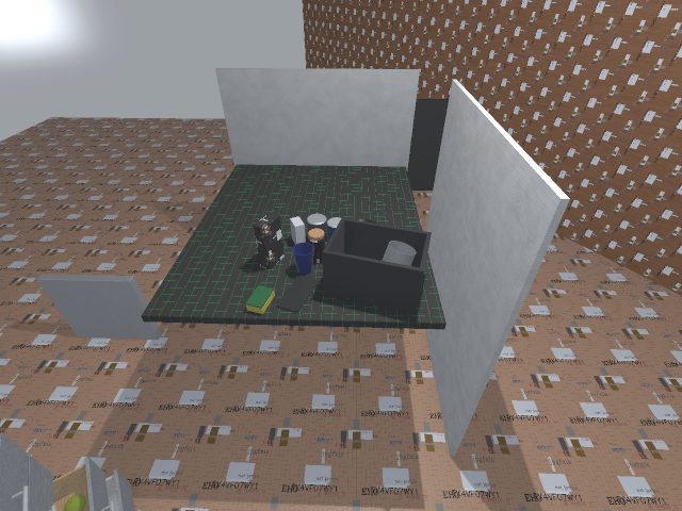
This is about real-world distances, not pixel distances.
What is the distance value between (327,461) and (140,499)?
2.558ft

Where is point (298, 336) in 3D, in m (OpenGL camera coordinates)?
(-0.250, -0.485, -2.123)

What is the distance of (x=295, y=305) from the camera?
1.114m

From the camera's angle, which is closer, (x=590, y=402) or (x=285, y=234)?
(x=285, y=234)

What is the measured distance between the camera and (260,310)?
1084 millimetres

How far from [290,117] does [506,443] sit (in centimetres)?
186.3

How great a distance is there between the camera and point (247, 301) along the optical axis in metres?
1.093

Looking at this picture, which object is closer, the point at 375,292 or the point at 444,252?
the point at 375,292

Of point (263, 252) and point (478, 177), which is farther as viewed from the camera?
point (478, 177)

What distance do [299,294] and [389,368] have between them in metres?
1.021

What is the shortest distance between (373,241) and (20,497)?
128.9 centimetres

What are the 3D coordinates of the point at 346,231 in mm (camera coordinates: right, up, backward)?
(20, 82, -1223)

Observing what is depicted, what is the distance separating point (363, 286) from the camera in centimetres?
109.5

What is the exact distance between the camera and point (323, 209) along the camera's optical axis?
5.193 ft

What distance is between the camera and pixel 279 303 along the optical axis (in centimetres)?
111.8

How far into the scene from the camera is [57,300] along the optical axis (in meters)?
1.923

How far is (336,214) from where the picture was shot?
1548mm
